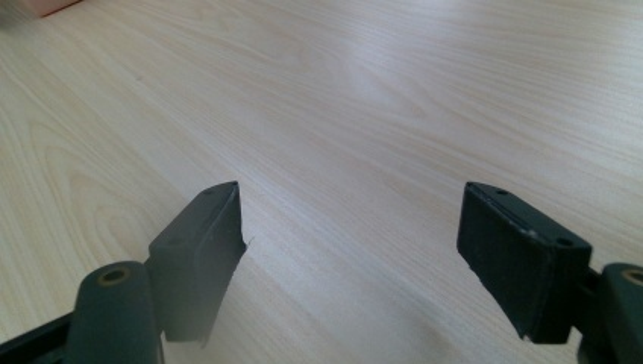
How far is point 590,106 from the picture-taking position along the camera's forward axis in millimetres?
194

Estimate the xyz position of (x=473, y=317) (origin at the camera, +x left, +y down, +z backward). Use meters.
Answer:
(-0.062, 0.055, -0.132)

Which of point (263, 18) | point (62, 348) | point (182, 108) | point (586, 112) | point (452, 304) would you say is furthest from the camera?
point (263, 18)

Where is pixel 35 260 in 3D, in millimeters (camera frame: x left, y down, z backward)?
(149, 41, -171)

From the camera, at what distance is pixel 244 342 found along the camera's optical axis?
13.6 cm

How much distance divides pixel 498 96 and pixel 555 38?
0.08 metres

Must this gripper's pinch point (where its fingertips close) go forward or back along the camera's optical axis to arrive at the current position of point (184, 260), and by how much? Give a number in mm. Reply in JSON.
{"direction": "back", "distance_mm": 47}

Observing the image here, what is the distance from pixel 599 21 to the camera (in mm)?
243

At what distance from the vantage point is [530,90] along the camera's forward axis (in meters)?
0.21

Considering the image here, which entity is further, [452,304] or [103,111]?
[103,111]

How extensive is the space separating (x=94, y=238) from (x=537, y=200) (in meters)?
0.23

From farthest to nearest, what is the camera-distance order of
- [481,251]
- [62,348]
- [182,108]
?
1. [182,108]
2. [481,251]
3. [62,348]

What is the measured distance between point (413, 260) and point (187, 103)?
188 mm

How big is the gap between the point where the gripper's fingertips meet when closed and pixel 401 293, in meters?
0.06

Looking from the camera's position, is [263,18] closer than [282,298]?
No

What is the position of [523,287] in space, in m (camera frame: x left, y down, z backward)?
(-0.045, 0.023, -0.072)

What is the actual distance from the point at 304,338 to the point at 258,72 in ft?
0.63

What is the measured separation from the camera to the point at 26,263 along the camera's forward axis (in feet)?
0.56

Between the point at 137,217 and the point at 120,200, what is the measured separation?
19 mm

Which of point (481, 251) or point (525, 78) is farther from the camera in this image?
point (525, 78)

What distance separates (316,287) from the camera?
14.7 cm

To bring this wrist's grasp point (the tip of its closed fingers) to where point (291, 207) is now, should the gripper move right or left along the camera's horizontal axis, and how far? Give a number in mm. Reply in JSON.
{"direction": "left", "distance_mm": 24}

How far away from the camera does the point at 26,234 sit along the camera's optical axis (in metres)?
0.18

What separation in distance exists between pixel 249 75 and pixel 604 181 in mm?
229

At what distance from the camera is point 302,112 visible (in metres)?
0.22

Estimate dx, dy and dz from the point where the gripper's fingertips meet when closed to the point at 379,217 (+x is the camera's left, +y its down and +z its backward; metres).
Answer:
(-0.021, 0.011, -0.052)

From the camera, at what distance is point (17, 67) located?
0.985ft
